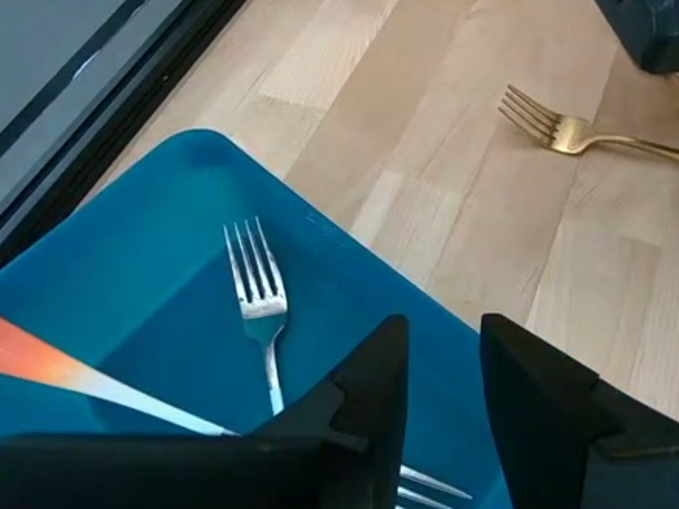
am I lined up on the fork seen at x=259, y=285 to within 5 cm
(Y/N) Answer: N
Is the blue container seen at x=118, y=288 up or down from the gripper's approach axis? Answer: down
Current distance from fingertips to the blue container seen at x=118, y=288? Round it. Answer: ~17 cm
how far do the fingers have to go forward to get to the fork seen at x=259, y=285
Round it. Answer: ~12 cm
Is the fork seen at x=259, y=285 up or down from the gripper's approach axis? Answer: down
